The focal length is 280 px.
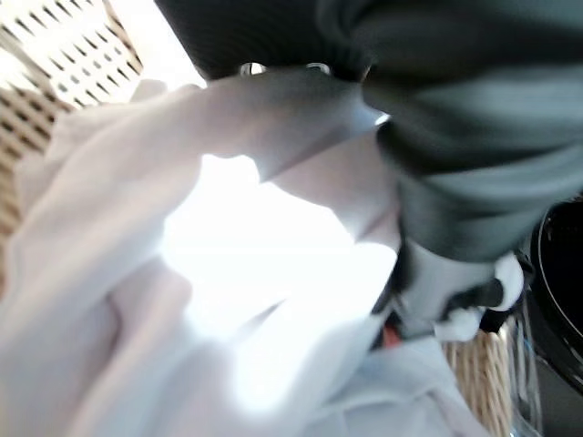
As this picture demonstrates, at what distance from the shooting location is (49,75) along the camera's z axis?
5.86 inches

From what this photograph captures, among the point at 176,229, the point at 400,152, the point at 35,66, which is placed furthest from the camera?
the point at 35,66

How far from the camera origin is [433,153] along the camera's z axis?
0.208 ft

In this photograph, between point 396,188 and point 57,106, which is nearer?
point 396,188

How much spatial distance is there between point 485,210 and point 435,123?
30 millimetres

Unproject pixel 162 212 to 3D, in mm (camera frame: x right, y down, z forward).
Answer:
(-43, -7, 89)

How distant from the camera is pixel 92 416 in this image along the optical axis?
75mm

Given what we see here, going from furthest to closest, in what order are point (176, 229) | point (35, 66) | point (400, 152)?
point (35, 66)
point (176, 229)
point (400, 152)

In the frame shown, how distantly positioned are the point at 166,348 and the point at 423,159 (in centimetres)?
8.5

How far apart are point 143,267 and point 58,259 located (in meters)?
0.023

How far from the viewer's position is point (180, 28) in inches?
2.69

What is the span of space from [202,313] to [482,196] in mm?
82

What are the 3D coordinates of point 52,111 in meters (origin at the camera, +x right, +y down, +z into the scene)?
(-0.129, -0.064, 0.148)

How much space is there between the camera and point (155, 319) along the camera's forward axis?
8.3cm

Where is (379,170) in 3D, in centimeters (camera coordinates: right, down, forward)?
(2.7, -2.1, 9.5)

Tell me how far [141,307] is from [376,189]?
0.082 meters

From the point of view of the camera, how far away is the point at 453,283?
10.0 centimetres

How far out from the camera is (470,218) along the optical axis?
0.247 feet

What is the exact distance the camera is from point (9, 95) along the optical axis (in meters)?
0.139

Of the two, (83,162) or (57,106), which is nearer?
(83,162)

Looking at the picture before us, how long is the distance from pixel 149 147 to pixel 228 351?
0.071 m

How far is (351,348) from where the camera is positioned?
0.094 metres
